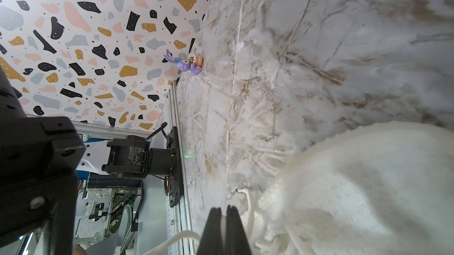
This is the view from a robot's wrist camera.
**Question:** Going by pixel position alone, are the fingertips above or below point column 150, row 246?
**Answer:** In the photo, the fingertips are above point column 150, row 246.

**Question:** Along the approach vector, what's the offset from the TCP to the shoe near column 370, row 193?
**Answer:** The approach-axis offset between the TCP and the shoe near column 370, row 193 is 0.7 centimeters.

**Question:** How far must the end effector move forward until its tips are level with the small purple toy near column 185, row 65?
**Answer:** Projected onto the approach axis, the distance from the fingertips to the small purple toy near column 185, row 65 comes to 36.8 centimeters.

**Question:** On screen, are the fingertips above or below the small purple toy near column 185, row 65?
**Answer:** In the image, the fingertips are below the small purple toy near column 185, row 65.

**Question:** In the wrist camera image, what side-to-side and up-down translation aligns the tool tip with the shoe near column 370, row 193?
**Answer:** To line the gripper up with the shoe near column 370, row 193, it should move 8.1 centimeters to the right and 0.8 centimeters up.

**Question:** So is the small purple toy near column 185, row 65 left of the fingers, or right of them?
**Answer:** To center on the small purple toy near column 185, row 65, the arm must translate left.

